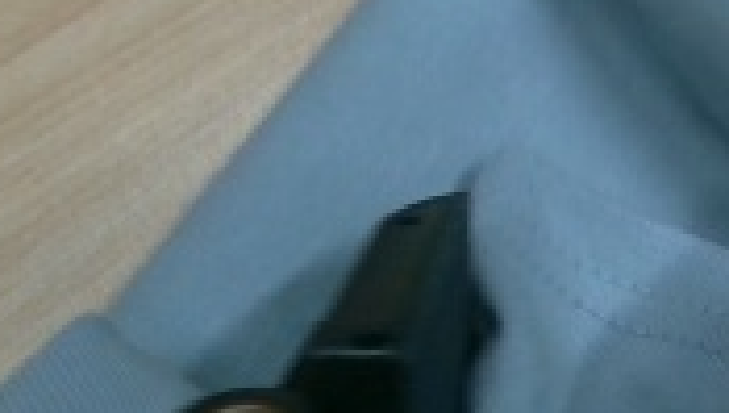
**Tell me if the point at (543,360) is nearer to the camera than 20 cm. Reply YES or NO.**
YES

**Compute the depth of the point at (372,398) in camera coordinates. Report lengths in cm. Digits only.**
7.1

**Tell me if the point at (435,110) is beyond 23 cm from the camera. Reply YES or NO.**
NO

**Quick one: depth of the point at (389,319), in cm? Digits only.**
7.6

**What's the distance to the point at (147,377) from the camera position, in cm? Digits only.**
9.5

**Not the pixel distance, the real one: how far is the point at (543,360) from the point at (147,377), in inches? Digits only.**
1.6

